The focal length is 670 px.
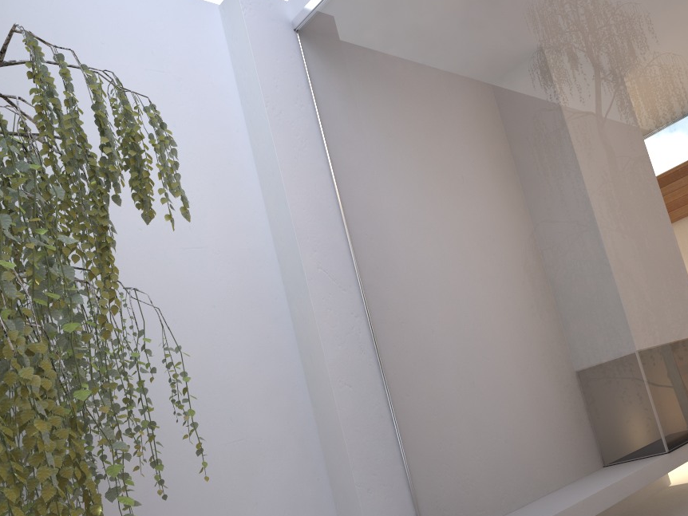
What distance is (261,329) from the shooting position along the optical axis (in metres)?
3.29

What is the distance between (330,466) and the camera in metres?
3.17

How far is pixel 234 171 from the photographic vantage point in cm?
355

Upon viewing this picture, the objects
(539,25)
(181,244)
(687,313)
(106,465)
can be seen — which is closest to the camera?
(687,313)

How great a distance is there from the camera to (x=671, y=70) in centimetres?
211

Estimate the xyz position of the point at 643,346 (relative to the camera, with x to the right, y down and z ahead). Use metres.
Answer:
(1.04, 0.31, 2.18)

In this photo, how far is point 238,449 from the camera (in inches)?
119

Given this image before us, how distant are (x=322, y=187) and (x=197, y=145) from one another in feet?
1.93

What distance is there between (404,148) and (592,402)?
1.49 metres

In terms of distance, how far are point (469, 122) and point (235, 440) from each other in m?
1.66

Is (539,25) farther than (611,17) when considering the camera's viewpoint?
Yes

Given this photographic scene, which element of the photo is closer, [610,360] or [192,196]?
[610,360]

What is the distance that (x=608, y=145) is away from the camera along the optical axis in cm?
231

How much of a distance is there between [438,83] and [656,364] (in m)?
1.58

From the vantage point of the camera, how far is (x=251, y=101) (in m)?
3.65

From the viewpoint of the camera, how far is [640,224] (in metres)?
2.20

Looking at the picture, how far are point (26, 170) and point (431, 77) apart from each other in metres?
1.84

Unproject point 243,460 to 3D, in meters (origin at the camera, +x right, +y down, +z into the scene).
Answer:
(-0.40, 0.86, 3.01)

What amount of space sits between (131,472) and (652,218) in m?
2.12

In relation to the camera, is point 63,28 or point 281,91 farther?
point 281,91

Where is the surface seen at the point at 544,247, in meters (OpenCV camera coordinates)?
(0.76, -0.05, 2.54)

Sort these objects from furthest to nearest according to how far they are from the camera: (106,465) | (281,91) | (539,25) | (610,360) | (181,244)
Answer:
(281,91) > (181,244) > (106,465) > (539,25) > (610,360)

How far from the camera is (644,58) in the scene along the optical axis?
7.20 feet
